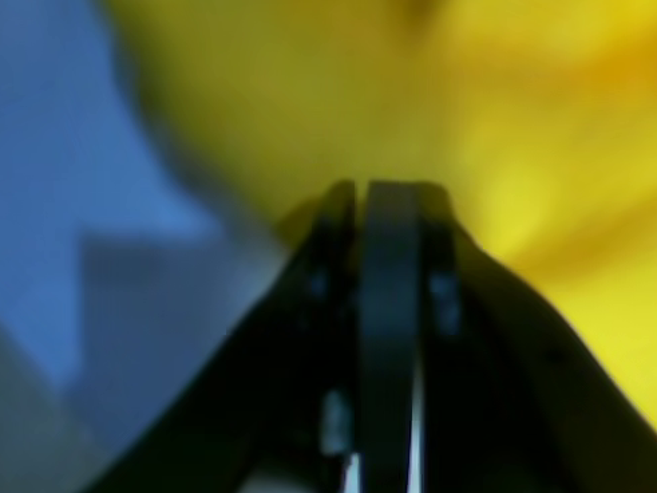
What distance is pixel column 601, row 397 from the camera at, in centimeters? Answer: 7.3
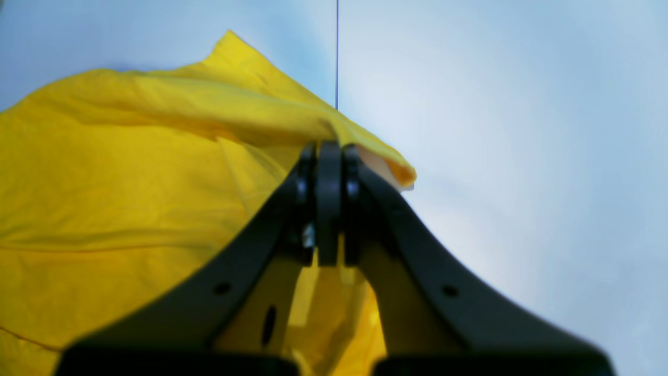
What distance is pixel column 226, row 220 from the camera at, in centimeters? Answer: 19.6
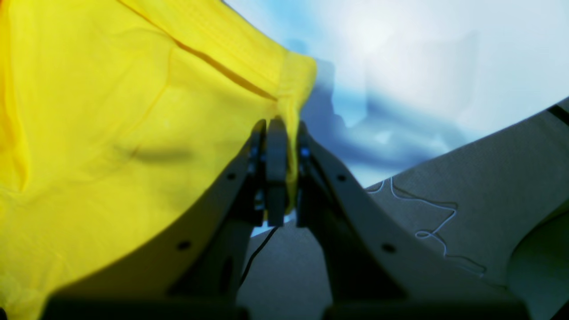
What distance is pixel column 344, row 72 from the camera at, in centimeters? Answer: 13.2
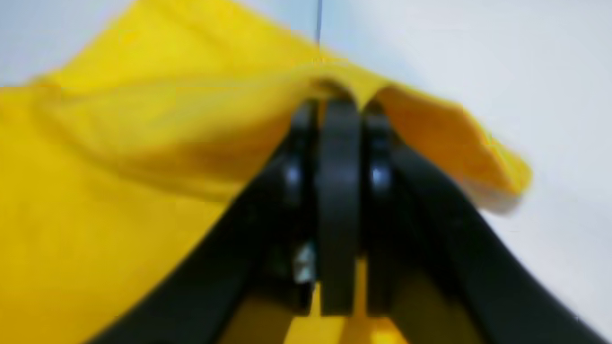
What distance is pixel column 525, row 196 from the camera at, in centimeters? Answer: 18.7
